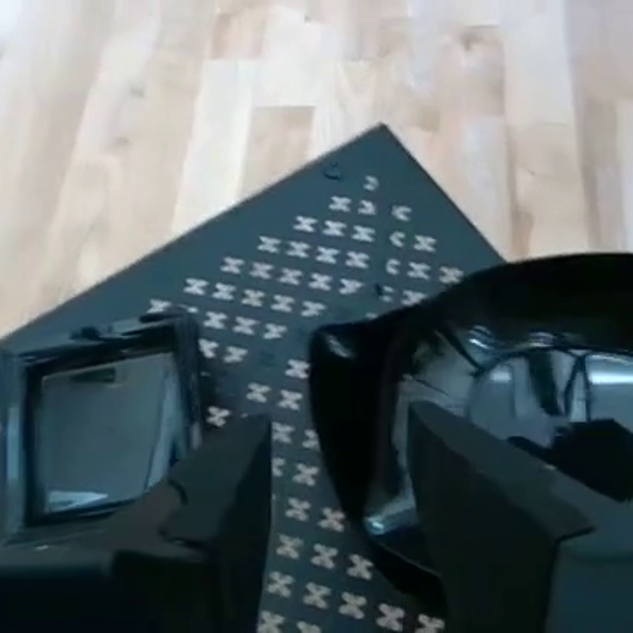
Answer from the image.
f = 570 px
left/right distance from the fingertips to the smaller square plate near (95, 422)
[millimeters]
left by 68mm
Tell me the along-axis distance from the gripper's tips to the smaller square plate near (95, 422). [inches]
approx. 2.3in
